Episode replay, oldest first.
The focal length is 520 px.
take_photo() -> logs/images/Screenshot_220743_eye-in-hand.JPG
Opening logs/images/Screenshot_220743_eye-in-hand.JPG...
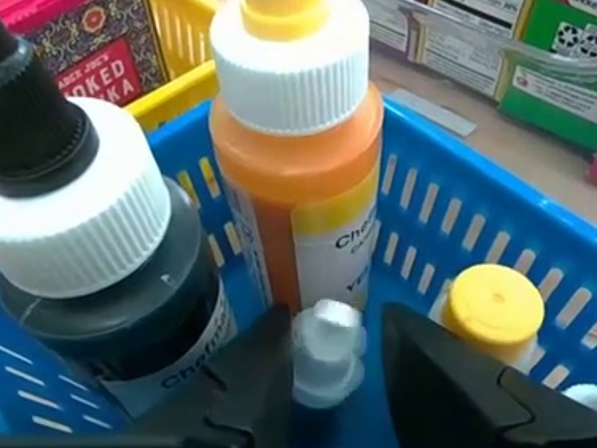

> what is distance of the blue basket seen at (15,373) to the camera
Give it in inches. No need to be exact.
4
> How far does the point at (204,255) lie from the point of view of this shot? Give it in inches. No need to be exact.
3
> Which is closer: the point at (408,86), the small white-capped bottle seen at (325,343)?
small white-capped bottle seen at (325,343)
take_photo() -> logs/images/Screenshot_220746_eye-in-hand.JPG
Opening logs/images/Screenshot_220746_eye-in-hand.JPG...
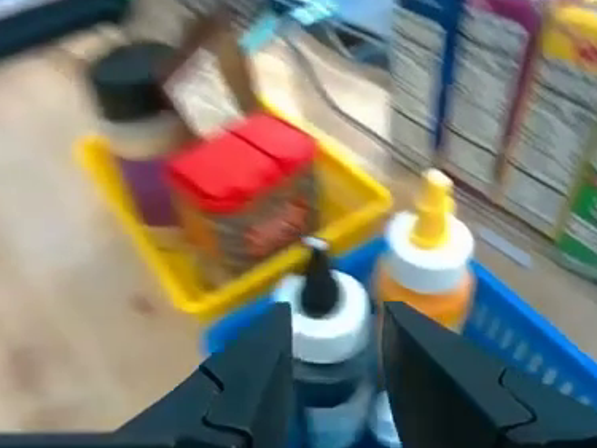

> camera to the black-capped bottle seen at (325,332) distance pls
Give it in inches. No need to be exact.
6
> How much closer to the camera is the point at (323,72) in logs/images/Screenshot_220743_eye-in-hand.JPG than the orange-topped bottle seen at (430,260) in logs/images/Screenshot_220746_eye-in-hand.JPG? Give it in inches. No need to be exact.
3
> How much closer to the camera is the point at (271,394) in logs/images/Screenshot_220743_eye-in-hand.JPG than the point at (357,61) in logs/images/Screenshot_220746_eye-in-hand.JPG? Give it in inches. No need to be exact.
15
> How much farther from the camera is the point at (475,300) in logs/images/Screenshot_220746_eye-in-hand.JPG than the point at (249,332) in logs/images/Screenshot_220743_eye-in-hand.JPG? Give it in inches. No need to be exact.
5
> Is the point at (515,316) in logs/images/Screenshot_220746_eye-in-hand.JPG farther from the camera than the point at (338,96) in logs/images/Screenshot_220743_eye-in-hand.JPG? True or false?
True.
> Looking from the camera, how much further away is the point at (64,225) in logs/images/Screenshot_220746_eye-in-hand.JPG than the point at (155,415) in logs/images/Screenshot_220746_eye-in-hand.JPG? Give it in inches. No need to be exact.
11
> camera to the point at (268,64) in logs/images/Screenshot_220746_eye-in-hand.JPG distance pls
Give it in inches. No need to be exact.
19
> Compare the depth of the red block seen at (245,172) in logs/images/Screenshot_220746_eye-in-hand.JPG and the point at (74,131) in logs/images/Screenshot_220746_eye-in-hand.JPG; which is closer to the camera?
red block seen at (245,172) in logs/images/Screenshot_220746_eye-in-hand.JPG
